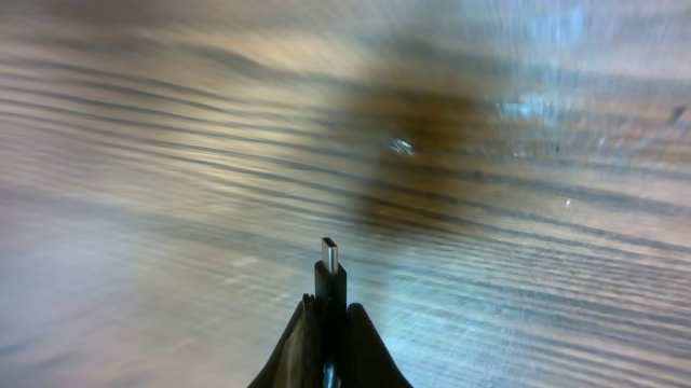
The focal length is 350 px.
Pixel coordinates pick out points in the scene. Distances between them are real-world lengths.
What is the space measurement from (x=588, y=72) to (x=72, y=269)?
0.225m

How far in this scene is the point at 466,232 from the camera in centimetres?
11.3

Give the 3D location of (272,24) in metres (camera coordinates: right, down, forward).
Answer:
(-0.023, -0.055, 0.114)

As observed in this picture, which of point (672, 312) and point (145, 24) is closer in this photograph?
point (672, 312)

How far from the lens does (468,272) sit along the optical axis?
11.6 centimetres

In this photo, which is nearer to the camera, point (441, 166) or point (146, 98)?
point (441, 166)

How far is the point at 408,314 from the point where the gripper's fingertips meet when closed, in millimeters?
40

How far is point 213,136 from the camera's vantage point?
13.0 centimetres

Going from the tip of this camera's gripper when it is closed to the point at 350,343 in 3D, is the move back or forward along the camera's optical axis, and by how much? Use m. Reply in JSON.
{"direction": "back", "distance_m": 0.024}

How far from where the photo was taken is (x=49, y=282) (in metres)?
0.178

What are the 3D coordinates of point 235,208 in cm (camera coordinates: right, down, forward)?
(-4.1, 0.6, 13.5)

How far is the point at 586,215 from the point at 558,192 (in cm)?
1.0

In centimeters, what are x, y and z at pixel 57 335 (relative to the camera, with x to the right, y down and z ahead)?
(-15.3, 7.7, 18.7)

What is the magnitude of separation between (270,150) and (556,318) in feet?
0.362

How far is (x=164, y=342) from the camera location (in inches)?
6.47

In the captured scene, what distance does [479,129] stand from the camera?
104 millimetres

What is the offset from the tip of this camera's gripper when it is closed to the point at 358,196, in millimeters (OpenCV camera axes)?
(6, -33, 25)

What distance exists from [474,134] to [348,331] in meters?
0.068

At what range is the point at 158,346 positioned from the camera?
167 mm

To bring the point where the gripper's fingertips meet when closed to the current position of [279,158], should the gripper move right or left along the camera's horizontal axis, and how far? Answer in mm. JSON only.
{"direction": "left", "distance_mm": 22}

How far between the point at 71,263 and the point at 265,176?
119 mm

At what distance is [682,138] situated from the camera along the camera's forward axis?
0.300 ft

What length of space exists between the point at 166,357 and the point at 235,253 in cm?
7.3

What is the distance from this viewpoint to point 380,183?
0.117 meters
